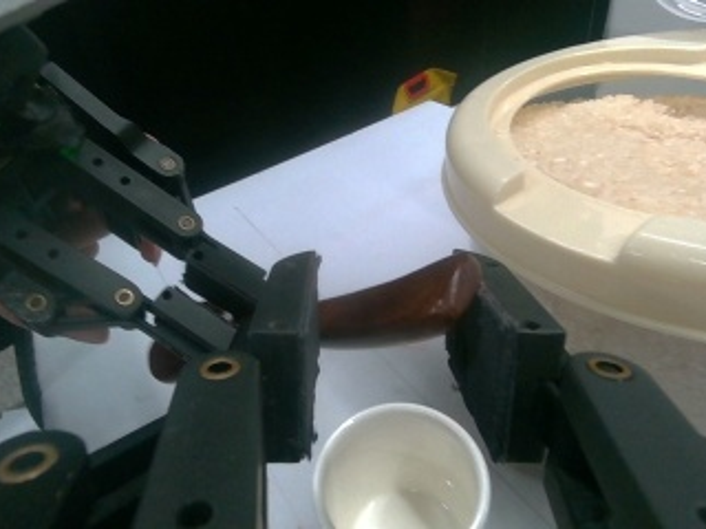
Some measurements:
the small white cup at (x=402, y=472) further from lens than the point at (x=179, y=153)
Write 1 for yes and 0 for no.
0

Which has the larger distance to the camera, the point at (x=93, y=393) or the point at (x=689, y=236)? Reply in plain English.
The point at (x=93, y=393) is the farther one.

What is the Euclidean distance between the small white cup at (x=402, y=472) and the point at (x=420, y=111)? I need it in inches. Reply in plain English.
roughly 18.7 inches

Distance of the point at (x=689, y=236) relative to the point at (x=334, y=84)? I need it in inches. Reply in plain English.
Around 52.3 inches.

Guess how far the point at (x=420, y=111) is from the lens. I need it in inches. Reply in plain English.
Depth: 23.4 inches.

